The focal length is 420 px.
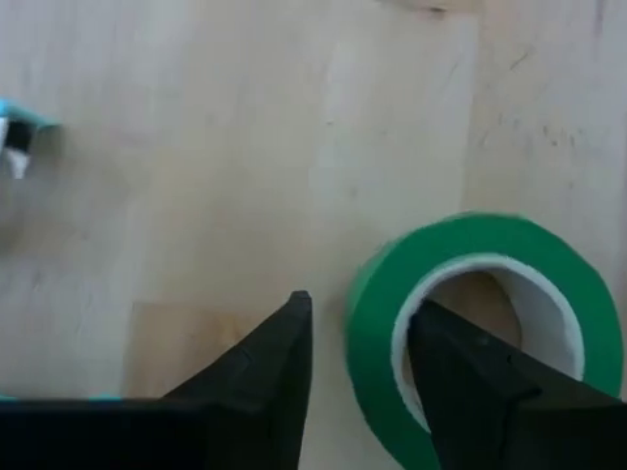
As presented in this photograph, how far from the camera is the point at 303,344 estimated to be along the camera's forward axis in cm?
8.6

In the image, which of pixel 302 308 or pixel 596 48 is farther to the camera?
pixel 596 48

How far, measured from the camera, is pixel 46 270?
0.134 m

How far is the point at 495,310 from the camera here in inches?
5.05

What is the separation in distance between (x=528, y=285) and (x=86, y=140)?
0.139m

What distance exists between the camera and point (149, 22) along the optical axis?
14.0 centimetres

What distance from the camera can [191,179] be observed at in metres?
0.137

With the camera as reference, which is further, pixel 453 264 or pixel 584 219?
pixel 584 219

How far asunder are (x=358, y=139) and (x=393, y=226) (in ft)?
0.103

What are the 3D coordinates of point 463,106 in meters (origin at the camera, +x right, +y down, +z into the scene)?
(0.051, -0.044, 0.143)

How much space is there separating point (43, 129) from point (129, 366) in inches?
3.15

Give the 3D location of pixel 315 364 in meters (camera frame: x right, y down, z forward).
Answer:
(0.001, 0.042, 0.136)

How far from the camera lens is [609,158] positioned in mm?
145

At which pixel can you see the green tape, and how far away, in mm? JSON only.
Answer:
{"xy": [597, 329], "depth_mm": 105}

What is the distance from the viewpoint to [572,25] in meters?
0.147

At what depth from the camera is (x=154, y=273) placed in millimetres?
135

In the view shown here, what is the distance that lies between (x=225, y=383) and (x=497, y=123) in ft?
0.415
